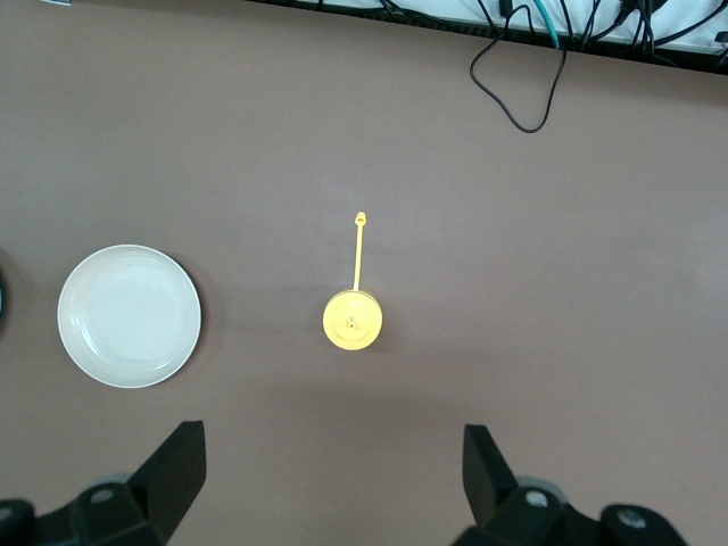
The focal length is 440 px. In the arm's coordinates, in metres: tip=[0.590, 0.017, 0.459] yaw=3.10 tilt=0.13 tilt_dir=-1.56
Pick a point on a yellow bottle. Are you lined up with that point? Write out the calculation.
Yellow bottle: at (350, 320)
Spot straight below the gripper: (356, 336)
Offset right in the image ~ -0.006 m
Offset up in the image ~ 0.017 m
Image right, in the arm's axes = (cos(yaw), sin(yaw)) = (cos(3.10), sin(3.10)) = (-0.999, 0.042)
Image up, in the arm's axes = (-sin(yaw), cos(yaw)) = (-0.042, -0.999)
Move = offset right * image right + offset up * image up = -0.006 * (-0.999, 0.042) + 0.017 * (-0.042, -0.999) = (0.005, -0.017) m
New position = tip + move = (0.590, 0.017) + (0.005, -0.017) = (0.595, 0.000) m
Length of the move = sqrt(0.005**2 + (-0.017)**2) = 0.018 m
Lined up (within 0.02 m)? 0.018 < 0.02, so yes
